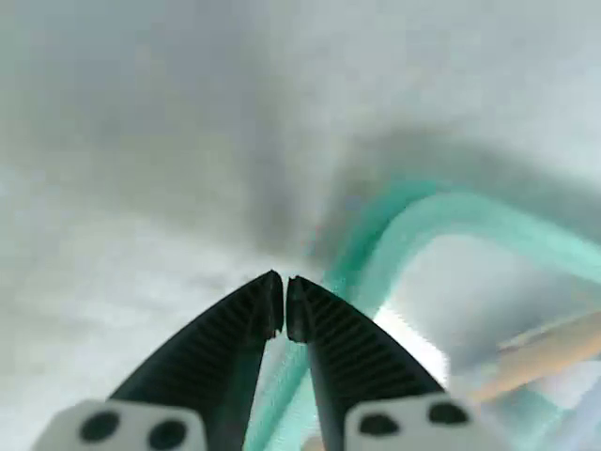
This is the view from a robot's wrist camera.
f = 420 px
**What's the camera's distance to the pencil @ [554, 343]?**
17.9 cm

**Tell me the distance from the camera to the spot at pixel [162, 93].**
12.5 cm

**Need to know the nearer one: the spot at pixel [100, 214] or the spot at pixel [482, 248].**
the spot at pixel [100, 214]

